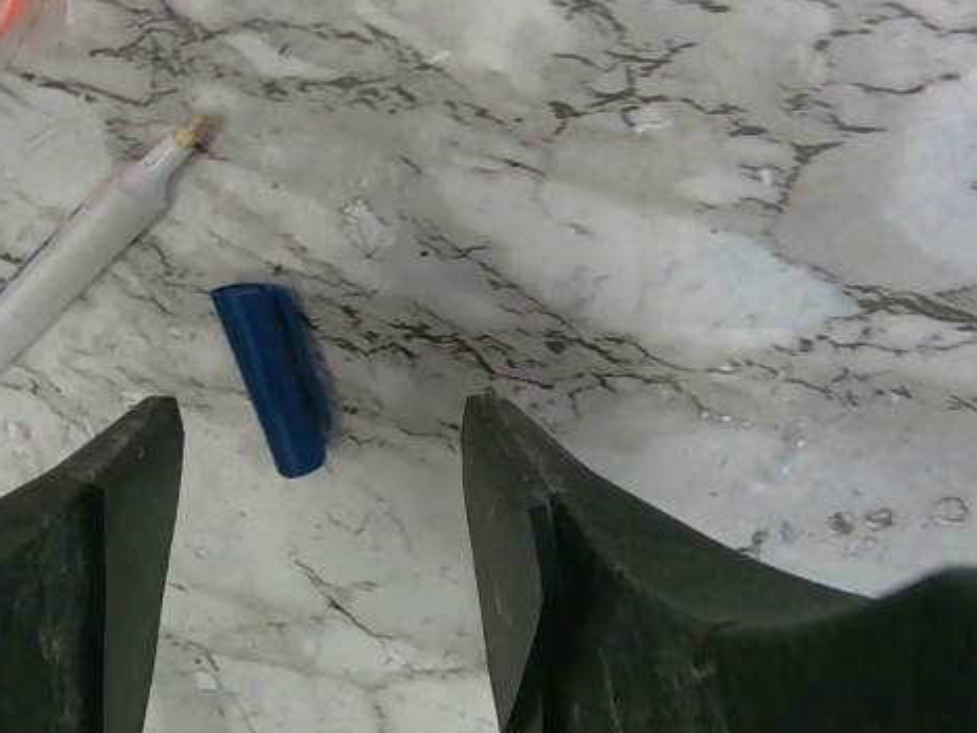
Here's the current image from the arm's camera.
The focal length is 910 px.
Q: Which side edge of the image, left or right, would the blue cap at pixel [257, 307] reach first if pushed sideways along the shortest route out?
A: left
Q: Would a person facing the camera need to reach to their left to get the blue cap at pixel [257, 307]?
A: no
